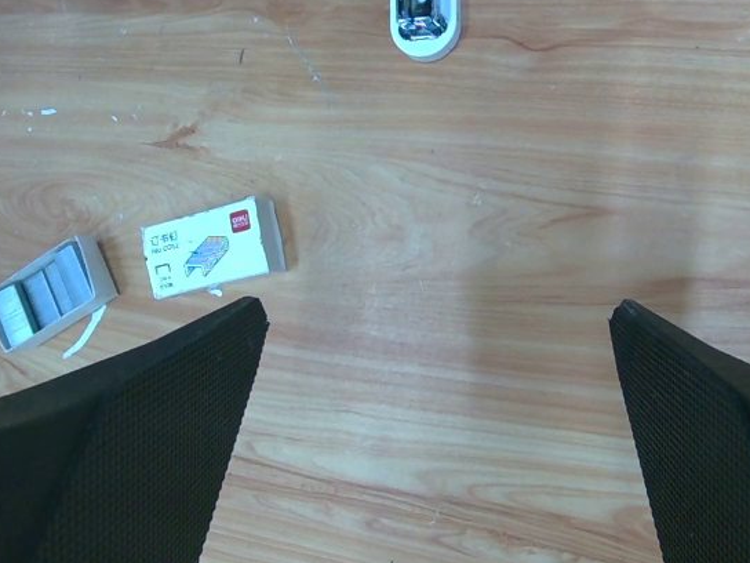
The white box at pixel [210, 249] lies ahead of the gripper tips, along the gripper axis, by 7cm.
The stapler at pixel [422, 4] lies ahead of the gripper tips, along the gripper axis, by 13cm.
To line up with the white box at pixel [210, 249], the gripper must shift left.
